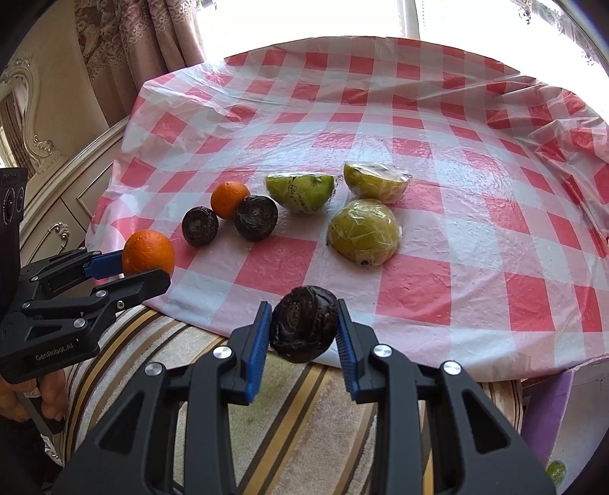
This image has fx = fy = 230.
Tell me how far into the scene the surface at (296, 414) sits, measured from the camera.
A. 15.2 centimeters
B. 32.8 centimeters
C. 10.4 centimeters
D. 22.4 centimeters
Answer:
C
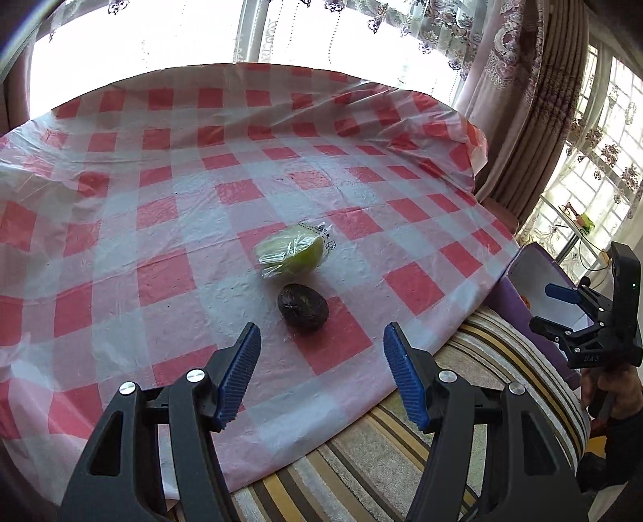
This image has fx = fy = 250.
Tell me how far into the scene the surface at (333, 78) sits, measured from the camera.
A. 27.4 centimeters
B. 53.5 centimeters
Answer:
B
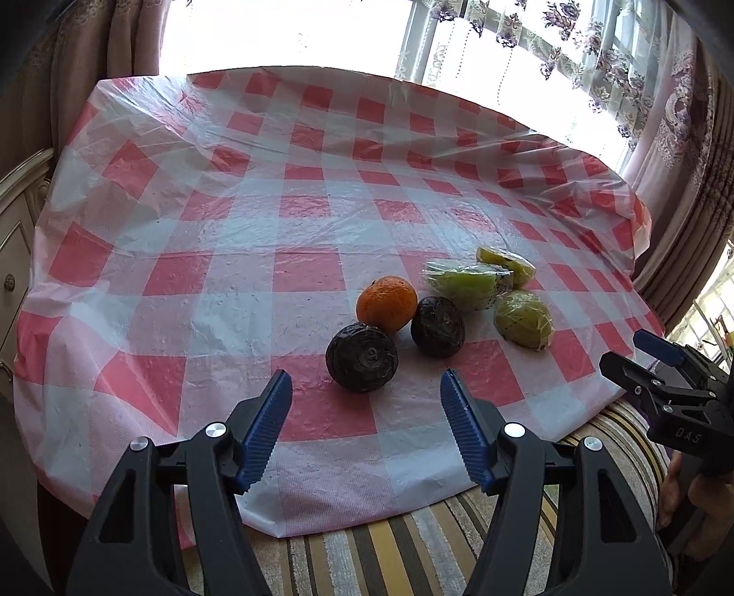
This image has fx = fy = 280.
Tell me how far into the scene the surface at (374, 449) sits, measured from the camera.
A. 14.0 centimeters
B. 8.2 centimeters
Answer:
A
